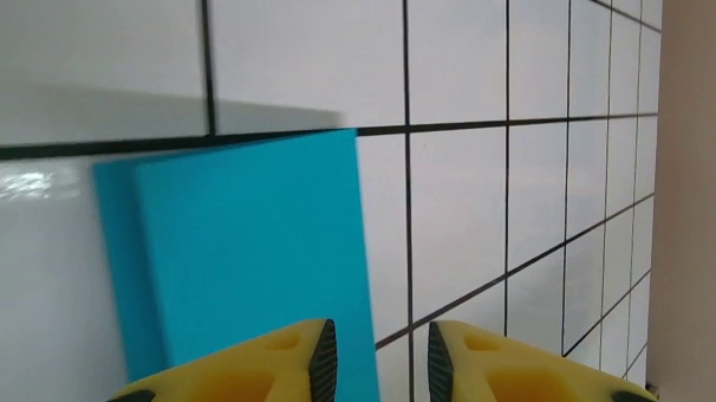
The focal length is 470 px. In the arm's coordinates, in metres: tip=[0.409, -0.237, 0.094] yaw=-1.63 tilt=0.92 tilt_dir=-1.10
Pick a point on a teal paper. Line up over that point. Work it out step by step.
Teal paper: at (255, 241)
Going straight down, the gripper lands at: (215, 280)
Error right in the picture ≈ 0.015 m
Error up in the picture ≈ 0.009 m
Picture right, in the arm's axes = (cos(yaw), sin(yaw)) = (cos(-1.63), sin(-1.63)) = (-0.059, -0.998)
Picture up, in the arm's axes = (-sin(yaw), cos(yaw)) = (0.998, -0.059)
Move = error right × picture right + error up × picture up = 0.015 × (-0.059, -0.998) + 0.009 × (0.998, -0.059) = (0.008, -0.016) m
Goal = tip + move = (0.409, -0.237) + (0.008, -0.016) = (0.417, -0.253) m
Length of the move = √(0.008² + (-0.016)²) = 0.018 m
Lined up before the move (within 0.02 m)? 0.018 < 0.02, so yes
